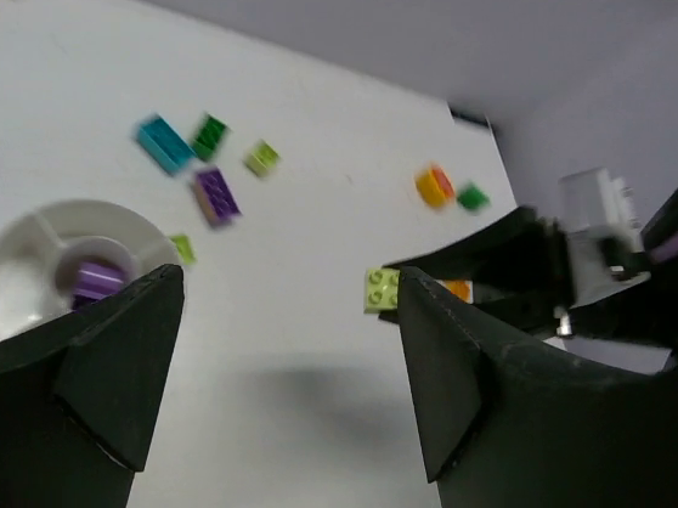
[request] How far to the left or right of where the gripper is pointing is the green lego at (x=380, y=295)? No need to be exact.
[reply] The TCP must translate sideways to align with the green lego at (x=380, y=295), by 6 centimeters to the right.
[request] How far to the left or right of where the gripper is pointing is the purple lego at (x=219, y=204)? No need to be exact.
[reply] The TCP must translate sideways to align with the purple lego at (x=219, y=204), by 9 centimeters to the left.
[request] From the fingertips, how far forward (along the gripper axis) is the purple lego at (x=219, y=204)? No need to be exact.
[reply] The forward distance from the fingertips along the approach axis to the purple lego at (x=219, y=204) is 27 centimeters.
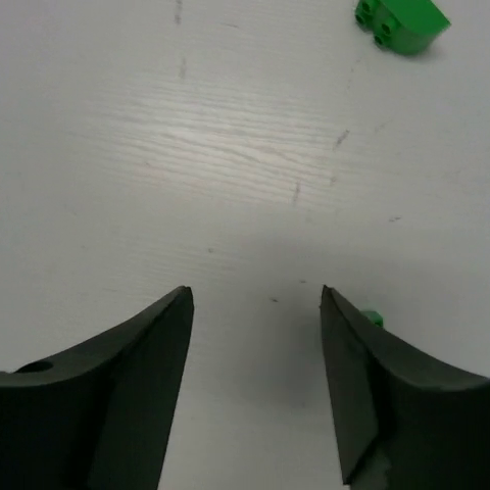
[request] How far to the left or right of where the gripper is pointing is the green lego at (x=405, y=26)? No need to be exact.
[reply] The TCP must translate sideways to align with the green lego at (x=405, y=26), by 8 centimeters to the right.
[request] From the fingertips, how far forward (along the gripper axis) is the green lego at (x=405, y=26)? No need to be exact.
[reply] The forward distance from the fingertips along the approach axis to the green lego at (x=405, y=26) is 14 centimeters.
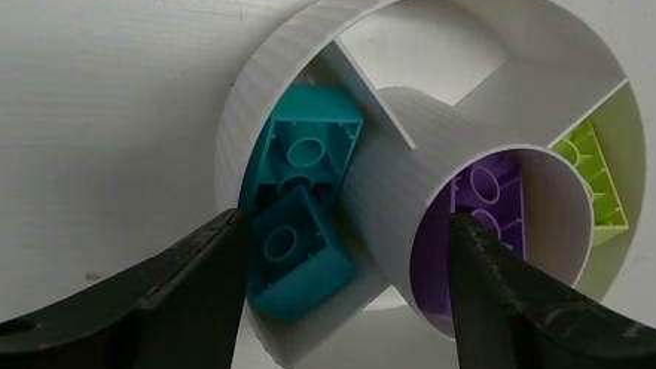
[request] How far to the left or right of where the gripper is pointing is the purple lego at (x=484, y=189)? No need to be exact.
[reply] The TCP must translate sideways to align with the purple lego at (x=484, y=189), by 4 centimeters to the right.
[request] From the fingertips, how far forward (along the gripper axis) is the purple lego at (x=484, y=189)? No need to be exact.
[reply] The forward distance from the fingertips along the approach axis to the purple lego at (x=484, y=189) is 3 centimeters.
